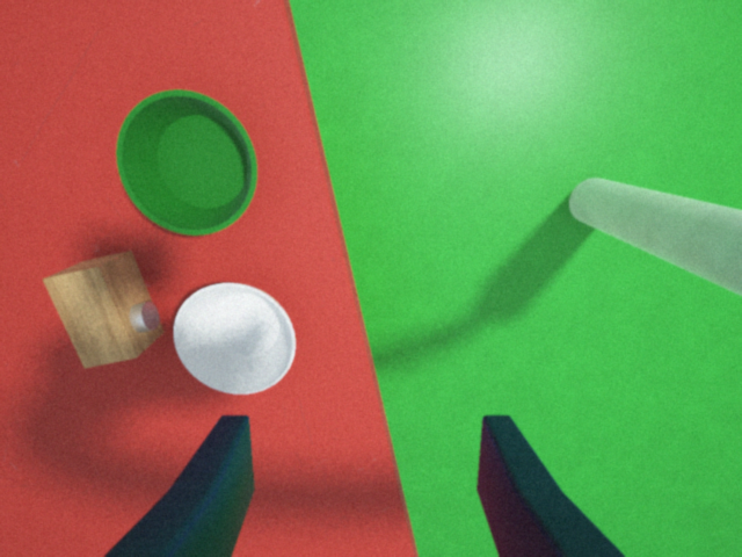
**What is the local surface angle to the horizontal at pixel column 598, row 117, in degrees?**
0

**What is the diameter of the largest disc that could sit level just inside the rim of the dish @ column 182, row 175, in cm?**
8

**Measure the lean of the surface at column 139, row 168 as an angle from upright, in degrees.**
22

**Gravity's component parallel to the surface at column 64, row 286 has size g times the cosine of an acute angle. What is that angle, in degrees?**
90

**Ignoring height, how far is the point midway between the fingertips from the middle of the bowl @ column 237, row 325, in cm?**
11

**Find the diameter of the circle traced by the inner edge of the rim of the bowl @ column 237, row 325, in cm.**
8

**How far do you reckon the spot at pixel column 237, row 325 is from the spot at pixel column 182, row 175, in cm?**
11

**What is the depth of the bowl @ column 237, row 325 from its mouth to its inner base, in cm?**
3

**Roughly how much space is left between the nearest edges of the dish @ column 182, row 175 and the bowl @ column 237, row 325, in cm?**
3

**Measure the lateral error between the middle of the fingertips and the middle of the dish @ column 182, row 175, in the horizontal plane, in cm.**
12

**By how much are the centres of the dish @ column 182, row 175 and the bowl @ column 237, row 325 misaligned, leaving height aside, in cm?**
11

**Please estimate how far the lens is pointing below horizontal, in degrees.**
72

